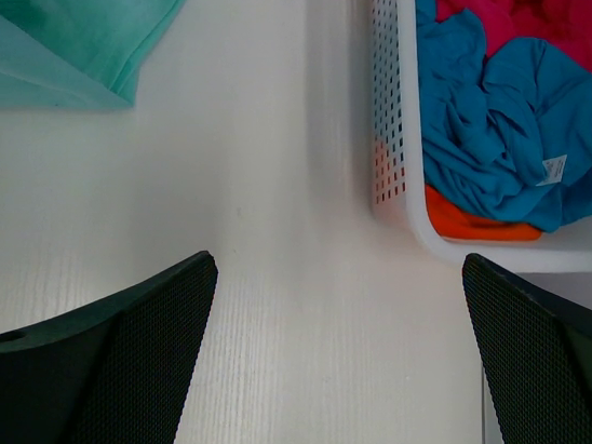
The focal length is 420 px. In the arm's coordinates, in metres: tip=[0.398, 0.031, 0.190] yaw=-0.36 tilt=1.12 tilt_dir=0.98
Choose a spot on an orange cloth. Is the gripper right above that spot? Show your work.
Orange cloth: at (452, 223)
Spot straight below the gripper: (234, 278)
Error right in the image ≈ 0.143 m
Error up in the image ≈ 0.042 m
Image right, in the arm's axes = (cos(yaw), sin(yaw)) = (cos(-0.36), sin(-0.36)) = (0.936, -0.352)
Image up, in the arm's axes = (-sin(yaw), cos(yaw)) = (0.352, 0.936)
Move = error right * image right + error up * image up = 0.143 * (0.936, -0.352) + 0.042 * (0.352, 0.936) = (0.149, -0.011) m
New position = tip + move = (0.398, 0.031) + (0.149, -0.011) = (0.547, 0.020) m
Distance to move = sqrt(0.149^2 + (-0.011)^2) = 0.149 m
Lined up (within 0.02 m)? 0.149 >= 0.02, so no
